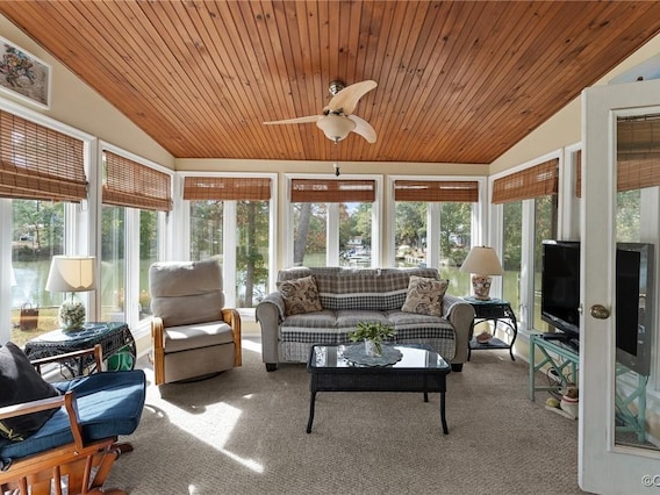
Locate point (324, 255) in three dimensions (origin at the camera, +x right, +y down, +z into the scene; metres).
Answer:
(-0.06, 0.10, 4.94)

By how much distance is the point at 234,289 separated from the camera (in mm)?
4937

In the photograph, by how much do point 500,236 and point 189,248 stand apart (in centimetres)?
409

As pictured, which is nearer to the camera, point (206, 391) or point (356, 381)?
point (356, 381)

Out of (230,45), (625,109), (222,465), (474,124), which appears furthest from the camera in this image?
(474,124)

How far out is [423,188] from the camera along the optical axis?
480 centimetres

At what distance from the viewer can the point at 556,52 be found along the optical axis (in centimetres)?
248

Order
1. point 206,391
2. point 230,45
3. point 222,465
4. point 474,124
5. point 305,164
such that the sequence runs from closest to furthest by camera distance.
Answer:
1. point 222,465
2. point 230,45
3. point 206,391
4. point 474,124
5. point 305,164

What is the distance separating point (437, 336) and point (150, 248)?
3472 millimetres

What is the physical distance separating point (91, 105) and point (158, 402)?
2.52m

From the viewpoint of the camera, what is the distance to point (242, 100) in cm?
333

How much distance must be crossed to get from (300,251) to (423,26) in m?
3.16

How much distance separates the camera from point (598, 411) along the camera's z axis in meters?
1.86

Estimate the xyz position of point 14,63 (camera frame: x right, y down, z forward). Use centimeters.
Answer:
(-197, -115, 235)

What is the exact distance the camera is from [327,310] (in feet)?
13.7

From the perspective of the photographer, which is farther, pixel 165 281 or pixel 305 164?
pixel 305 164

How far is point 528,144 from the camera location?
387cm

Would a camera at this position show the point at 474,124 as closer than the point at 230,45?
No

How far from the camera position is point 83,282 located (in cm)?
259

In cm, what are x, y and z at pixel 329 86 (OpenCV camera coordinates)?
(0, -134, 302)

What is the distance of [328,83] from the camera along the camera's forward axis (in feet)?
9.77

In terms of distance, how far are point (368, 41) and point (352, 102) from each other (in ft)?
1.47

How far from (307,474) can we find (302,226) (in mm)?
3282
